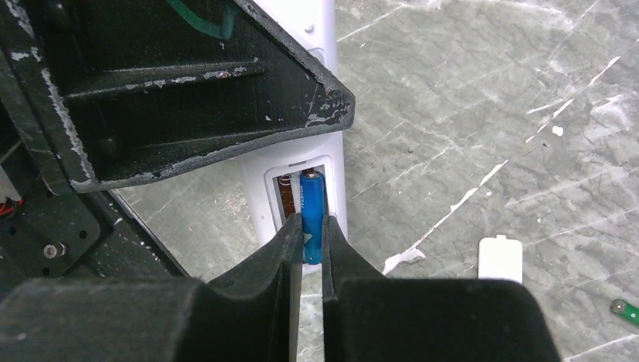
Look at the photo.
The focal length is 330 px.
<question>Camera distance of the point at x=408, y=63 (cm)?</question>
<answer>22.5 centimetres</answer>
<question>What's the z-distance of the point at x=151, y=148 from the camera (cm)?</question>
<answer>9.1 centimetres</answer>
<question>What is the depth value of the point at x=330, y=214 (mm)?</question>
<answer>140 millimetres</answer>
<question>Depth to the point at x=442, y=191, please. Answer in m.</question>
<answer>0.221 metres</answer>
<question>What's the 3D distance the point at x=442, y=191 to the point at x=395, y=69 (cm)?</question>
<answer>9.0 centimetres</answer>
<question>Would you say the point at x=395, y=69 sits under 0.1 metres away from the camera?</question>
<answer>no</answer>
